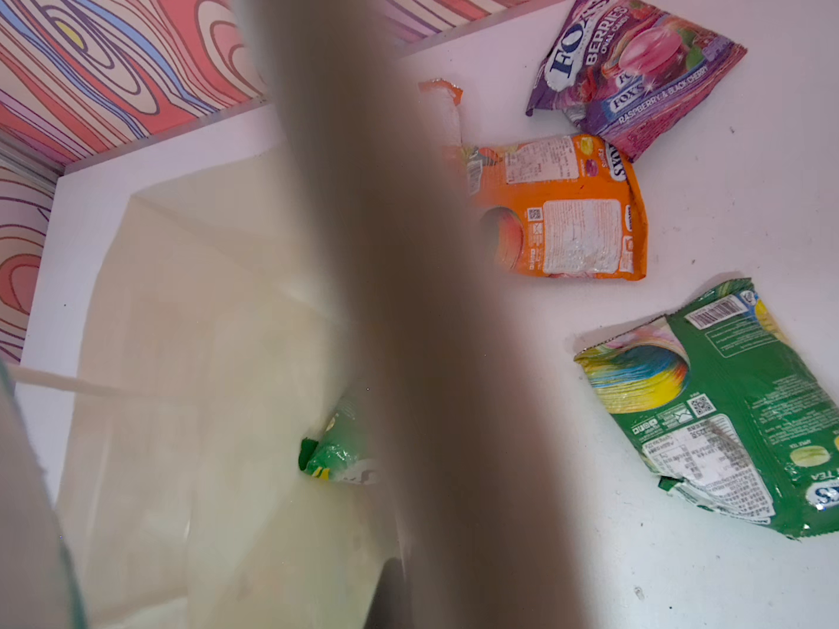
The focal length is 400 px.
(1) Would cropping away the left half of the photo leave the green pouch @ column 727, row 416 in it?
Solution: yes
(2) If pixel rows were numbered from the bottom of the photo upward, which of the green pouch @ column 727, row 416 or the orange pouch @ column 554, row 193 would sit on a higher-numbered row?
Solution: the orange pouch
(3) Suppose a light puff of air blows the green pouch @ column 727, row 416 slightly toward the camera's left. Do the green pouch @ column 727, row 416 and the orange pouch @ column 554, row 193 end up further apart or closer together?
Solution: closer together
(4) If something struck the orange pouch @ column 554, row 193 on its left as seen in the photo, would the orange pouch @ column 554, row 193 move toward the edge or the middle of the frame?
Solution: the edge
